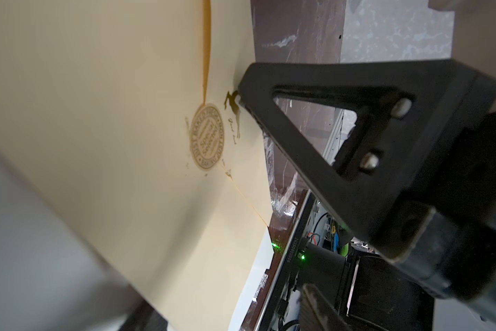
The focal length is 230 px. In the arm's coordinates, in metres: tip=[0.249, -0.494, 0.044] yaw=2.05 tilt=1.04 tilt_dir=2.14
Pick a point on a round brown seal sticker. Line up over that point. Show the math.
Round brown seal sticker: pixel (208, 137)
Going straight down, the gripper lands at: (184, 271)
Offset right in the image ≈ 0.022 m
Offset up in the image ≈ 0.054 m
Image right, in the arm's axes = (cos(yaw), sin(yaw)) = (cos(2.05), sin(2.05)) = (-0.461, 0.887)
Image up, in the arm's axes = (-sin(yaw), cos(yaw)) = (-0.887, -0.461)
Move = offset right × image right + offset up × image up = 0.022 × (-0.461, 0.887) + 0.054 × (-0.887, -0.461) = (-0.058, -0.005) m
Target = tip + move = (0.249, -0.494) + (-0.058, -0.005) = (0.191, -0.499) m
Length of the move = √((-0.058)² + (-0.005)²) = 0.058 m
Lined up already (within 0.02 m)? 0.058 ≥ 0.02, so no
